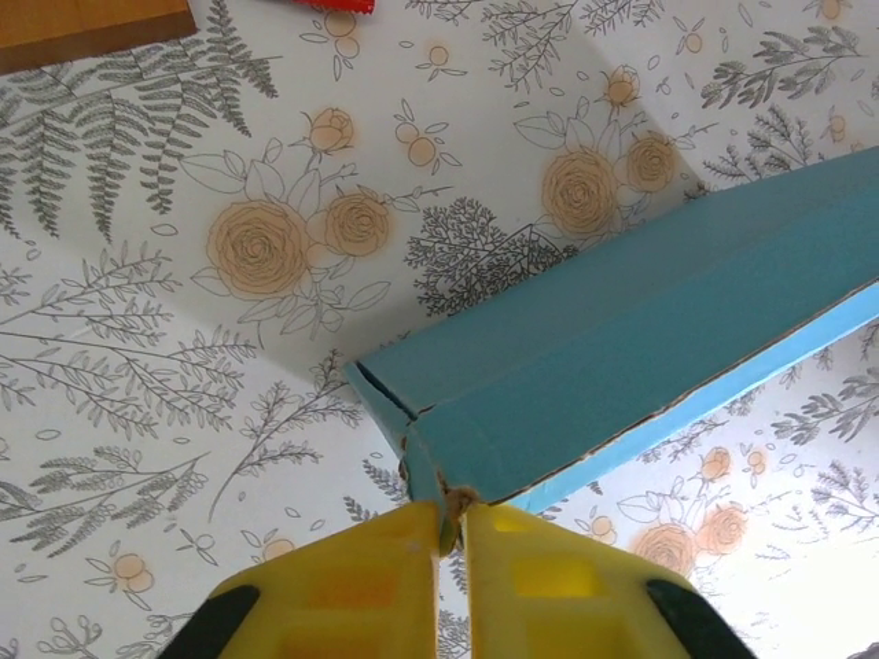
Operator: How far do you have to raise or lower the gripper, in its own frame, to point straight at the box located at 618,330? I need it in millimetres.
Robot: Move 17 millimetres up.
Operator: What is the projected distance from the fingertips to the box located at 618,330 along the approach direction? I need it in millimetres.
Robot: The box located at 618,330: 43 millimetres.
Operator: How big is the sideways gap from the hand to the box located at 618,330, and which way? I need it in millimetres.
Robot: For the box located at 618,330: 39 millimetres right.
